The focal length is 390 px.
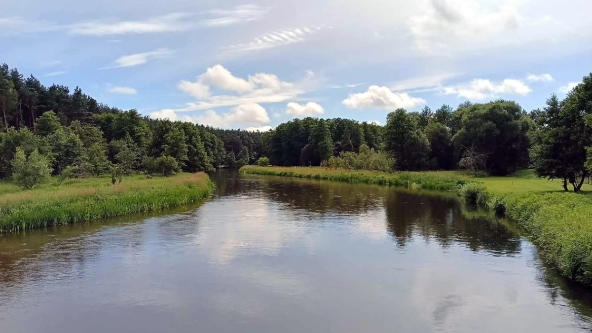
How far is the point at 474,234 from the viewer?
64.7ft

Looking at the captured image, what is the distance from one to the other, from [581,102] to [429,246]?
13.8m

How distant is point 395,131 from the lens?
184 feet

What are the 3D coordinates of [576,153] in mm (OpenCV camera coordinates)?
(16568, -756, 22859)

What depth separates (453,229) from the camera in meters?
21.0

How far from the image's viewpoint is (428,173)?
46.5 metres

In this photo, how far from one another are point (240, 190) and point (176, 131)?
20390 millimetres

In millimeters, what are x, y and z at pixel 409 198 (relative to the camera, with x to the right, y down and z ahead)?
(9940, 2772, 34031)

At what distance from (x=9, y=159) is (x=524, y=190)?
158ft

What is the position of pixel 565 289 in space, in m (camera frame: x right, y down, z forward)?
(8.32, 3.79, 11.96)

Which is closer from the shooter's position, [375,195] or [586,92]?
[586,92]

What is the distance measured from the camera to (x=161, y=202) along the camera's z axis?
27.7m

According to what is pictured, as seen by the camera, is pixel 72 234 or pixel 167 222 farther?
pixel 167 222

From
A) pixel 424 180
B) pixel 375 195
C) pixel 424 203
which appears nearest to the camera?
pixel 424 203

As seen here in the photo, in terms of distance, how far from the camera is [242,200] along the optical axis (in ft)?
111

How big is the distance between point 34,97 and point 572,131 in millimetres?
74515

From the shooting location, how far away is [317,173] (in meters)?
60.8

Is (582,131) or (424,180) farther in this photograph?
(424,180)

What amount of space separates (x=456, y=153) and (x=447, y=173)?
1332 centimetres

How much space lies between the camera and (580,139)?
73.1 ft

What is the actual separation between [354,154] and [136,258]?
5279cm

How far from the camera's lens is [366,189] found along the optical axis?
41.7 meters

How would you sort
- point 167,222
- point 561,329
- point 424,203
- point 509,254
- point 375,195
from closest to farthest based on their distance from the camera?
point 561,329, point 509,254, point 167,222, point 424,203, point 375,195
